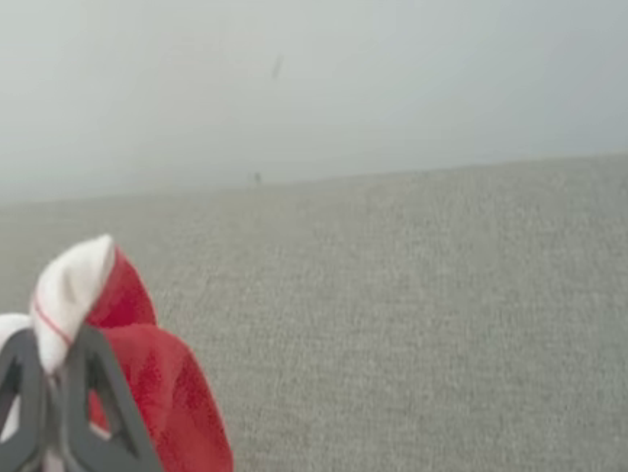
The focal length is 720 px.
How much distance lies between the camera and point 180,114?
568 millimetres

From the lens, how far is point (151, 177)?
60.0 cm

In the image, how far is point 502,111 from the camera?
556 millimetres

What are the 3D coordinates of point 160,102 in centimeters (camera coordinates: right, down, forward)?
(-11.8, -10.6, 56.5)

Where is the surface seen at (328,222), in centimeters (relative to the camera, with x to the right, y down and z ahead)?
(0.5, -0.6, 34.9)

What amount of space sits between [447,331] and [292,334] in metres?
0.053

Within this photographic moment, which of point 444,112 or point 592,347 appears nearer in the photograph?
point 592,347

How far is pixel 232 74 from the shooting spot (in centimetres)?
54.9

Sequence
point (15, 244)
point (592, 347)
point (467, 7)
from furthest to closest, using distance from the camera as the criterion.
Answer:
point (467, 7) > point (15, 244) > point (592, 347)

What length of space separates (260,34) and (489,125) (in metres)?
0.170

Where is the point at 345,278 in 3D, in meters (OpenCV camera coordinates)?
(0.012, 0.017, 0.307)

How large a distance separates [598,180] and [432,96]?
8.85 inches

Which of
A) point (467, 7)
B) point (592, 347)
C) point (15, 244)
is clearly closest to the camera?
point (592, 347)

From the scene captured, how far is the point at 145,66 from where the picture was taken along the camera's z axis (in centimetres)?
54.8

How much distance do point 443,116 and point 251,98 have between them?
133 millimetres

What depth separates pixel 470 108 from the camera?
556 mm

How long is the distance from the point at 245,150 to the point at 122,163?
0.105m

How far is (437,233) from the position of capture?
12.81 inches

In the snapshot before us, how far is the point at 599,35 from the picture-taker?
0.525 metres

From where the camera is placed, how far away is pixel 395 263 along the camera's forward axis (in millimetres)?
312

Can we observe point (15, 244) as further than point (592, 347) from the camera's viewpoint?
Yes
